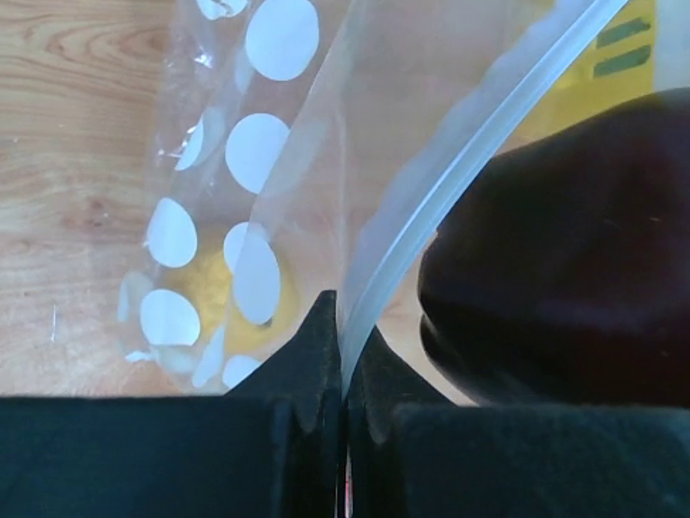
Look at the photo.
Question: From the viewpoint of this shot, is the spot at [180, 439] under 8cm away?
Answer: Yes.

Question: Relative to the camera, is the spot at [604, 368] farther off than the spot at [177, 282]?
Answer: No.

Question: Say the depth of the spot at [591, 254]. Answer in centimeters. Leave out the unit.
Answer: 9.5

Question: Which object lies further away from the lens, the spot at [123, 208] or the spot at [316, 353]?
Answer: spot at [123, 208]

